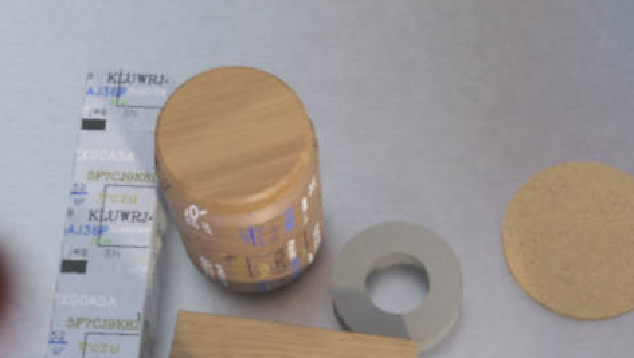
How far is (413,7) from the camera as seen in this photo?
2.198 ft

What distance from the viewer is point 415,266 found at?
0.599 m

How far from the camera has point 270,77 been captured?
1.726 ft

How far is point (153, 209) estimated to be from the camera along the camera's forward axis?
1.926 ft

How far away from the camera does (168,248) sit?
616 millimetres

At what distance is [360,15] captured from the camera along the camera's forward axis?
2.195ft

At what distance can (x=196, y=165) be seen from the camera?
1.672 feet

